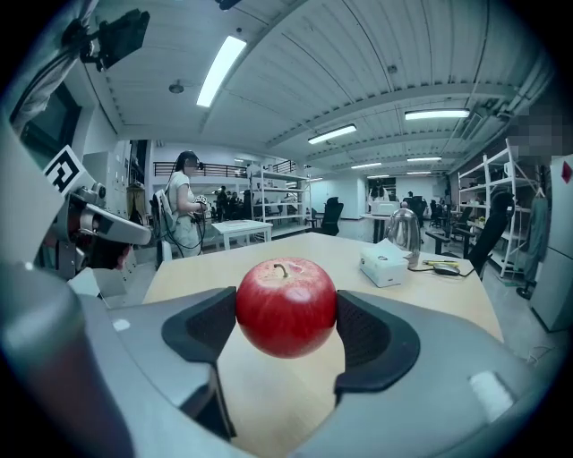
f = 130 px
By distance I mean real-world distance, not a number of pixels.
Point 348,148 and point 337,177: distance?
5.0 feet

Length of the straight line joining point 348,141 and point 384,175?
7.7 feet

Point 350,170: less than 30 feet from camera? Reply YES or NO.
YES

If I'm looking through this camera, how far away is point 348,148?
12.4 feet

Along the viewing direction, how far away is point 337,177?
17.1 feet

Answer this for the image: point 384,175 closer to the camera than point 320,246? Reply YES or NO.
NO

Measure how far point 322,117 and point 350,170 are from each other.
10.0 feet

What is the distance between the camera and point 348,141?
11.5 feet

